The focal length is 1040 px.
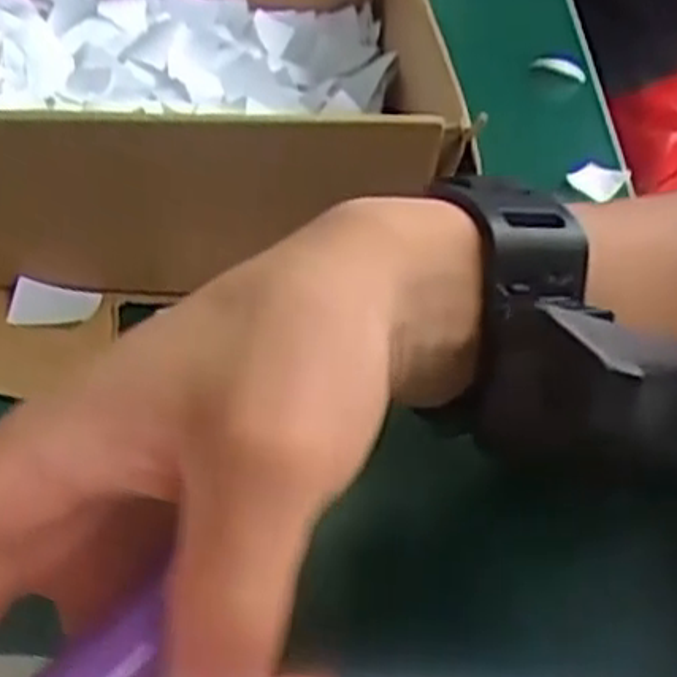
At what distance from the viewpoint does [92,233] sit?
1.137 ft

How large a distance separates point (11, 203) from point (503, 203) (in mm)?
165

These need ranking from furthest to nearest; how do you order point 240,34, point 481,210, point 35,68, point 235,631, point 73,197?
point 240,34 → point 35,68 → point 73,197 → point 481,210 → point 235,631

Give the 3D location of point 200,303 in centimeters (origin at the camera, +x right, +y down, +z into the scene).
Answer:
(-2.8, -0.7, 21.1)

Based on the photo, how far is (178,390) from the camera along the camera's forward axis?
0.195 metres

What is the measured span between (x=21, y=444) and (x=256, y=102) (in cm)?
25.8

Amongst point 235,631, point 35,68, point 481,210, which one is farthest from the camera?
point 35,68

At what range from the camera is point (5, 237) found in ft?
1.142

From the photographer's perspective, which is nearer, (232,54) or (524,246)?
(524,246)

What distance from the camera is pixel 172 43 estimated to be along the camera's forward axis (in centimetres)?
45.3

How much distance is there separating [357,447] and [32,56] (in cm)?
29.5

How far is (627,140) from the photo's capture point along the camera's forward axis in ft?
4.082

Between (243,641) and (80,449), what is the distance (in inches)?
1.80

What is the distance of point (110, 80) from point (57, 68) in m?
0.026

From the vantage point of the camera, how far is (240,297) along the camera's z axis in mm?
208

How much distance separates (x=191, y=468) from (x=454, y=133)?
0.191 meters

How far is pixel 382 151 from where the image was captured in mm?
344

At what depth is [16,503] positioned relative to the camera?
18.9 centimetres

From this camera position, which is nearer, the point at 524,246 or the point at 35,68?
the point at 524,246

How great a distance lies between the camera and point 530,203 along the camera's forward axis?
10.73 inches

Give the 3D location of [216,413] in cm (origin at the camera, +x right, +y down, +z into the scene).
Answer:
(-2.3, 1.4, 19.1)

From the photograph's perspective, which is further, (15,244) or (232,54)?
(232,54)

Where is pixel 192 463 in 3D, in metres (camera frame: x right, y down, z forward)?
(-0.026, 0.023, 0.186)
